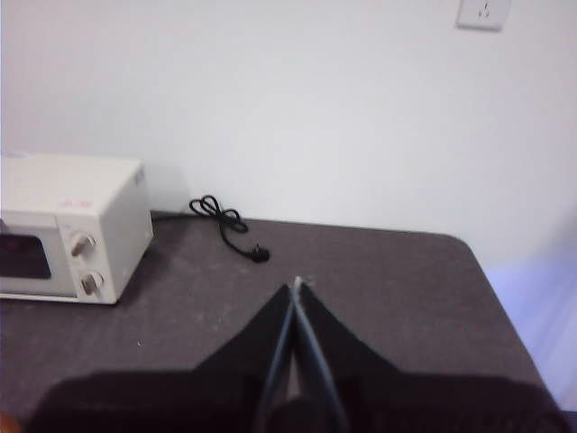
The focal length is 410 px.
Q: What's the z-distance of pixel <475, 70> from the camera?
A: 79.6cm
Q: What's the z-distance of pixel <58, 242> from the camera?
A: 60.7cm
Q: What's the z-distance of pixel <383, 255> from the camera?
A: 90.9cm
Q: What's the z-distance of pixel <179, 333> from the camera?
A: 67.5cm
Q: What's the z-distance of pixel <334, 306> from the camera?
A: 76.0cm
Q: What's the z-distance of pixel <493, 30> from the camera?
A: 75.8cm
